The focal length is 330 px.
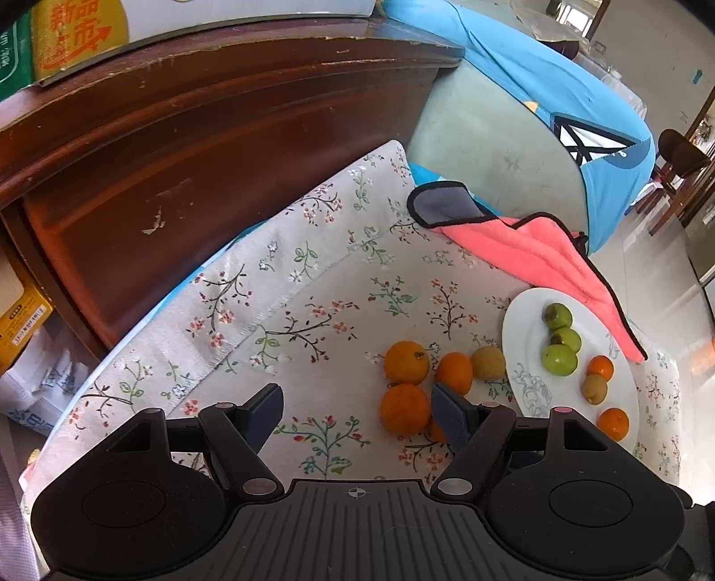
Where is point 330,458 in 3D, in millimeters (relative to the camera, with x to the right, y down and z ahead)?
(-17, 91, 189)

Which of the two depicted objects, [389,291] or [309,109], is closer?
[309,109]

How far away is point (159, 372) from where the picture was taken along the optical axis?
0.18 metres

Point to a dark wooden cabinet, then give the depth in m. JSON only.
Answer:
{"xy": [201, 148], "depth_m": 0.153}

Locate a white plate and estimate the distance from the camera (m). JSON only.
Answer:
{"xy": [521, 344], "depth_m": 0.271}

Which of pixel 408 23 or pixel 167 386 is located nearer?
pixel 167 386

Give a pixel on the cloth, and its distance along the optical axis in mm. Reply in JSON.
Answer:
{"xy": [291, 286], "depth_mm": 254}

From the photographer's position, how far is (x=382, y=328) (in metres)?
0.25

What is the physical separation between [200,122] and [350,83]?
136 millimetres

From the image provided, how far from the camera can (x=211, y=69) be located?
0.11 m

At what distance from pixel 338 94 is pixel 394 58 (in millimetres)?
59

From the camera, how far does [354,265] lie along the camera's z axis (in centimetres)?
28.5

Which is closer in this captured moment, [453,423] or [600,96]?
[453,423]

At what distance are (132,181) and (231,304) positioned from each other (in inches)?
4.41

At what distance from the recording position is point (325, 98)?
21.1cm

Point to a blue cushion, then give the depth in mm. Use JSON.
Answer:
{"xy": [559, 94], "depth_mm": 284}

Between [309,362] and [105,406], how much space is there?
140 millimetres

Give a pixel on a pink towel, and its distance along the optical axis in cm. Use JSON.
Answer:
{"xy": [527, 250], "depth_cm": 33.1}

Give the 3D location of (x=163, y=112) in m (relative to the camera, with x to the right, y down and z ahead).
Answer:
(-0.081, -0.081, 0.103)

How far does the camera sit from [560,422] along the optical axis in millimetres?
81

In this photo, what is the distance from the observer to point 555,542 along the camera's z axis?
40 millimetres

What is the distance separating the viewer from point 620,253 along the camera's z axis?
127.6 centimetres
